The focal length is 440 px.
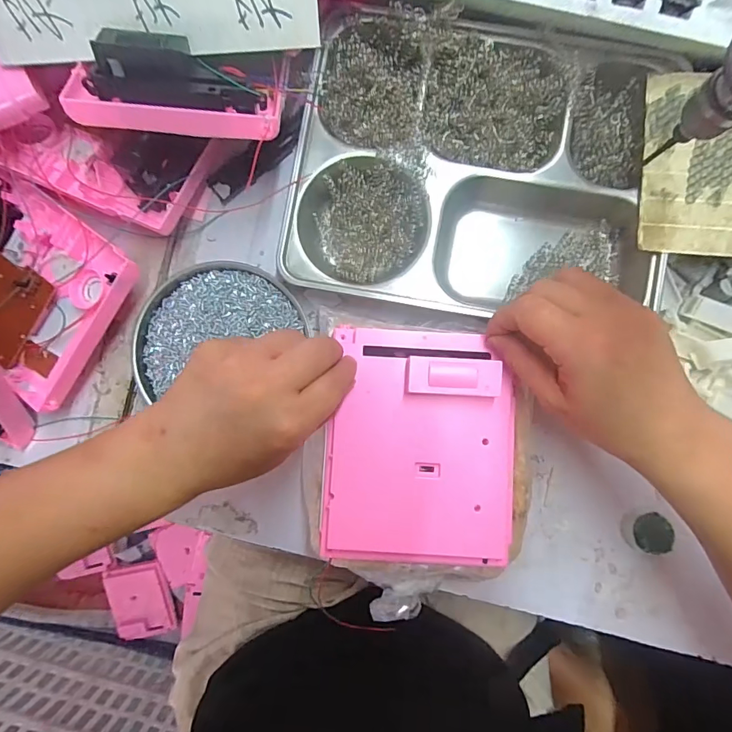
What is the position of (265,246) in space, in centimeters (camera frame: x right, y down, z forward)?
(-8.4, -10.0, 37.1)

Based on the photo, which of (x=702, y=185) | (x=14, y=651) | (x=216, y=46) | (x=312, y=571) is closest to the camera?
(x=216, y=46)

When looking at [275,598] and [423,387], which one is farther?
[275,598]

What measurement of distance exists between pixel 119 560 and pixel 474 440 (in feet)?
3.327

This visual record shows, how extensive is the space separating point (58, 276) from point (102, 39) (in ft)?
0.541

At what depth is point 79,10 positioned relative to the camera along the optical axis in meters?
0.277

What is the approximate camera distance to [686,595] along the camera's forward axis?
1.129ft

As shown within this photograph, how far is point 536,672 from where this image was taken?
0.429 meters

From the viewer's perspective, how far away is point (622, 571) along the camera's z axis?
34.7 centimetres

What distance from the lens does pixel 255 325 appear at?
34.6cm

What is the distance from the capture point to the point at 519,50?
1.107ft

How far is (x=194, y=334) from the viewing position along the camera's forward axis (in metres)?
0.335

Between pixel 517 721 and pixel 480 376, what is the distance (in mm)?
315

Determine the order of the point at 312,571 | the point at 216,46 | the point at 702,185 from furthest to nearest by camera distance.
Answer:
the point at 312,571
the point at 702,185
the point at 216,46

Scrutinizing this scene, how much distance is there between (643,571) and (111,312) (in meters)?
0.451

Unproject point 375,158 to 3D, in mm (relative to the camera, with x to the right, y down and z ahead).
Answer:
(7, -156, 333)

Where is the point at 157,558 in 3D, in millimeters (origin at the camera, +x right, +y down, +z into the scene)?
(-455, 421, 968)

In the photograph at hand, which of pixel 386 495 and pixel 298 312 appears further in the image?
pixel 298 312

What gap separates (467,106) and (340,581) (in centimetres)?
41.8

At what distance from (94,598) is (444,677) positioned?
3.093ft

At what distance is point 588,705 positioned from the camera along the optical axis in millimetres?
814

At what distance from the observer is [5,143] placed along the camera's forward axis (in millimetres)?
332

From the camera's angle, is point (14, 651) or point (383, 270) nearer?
point (383, 270)
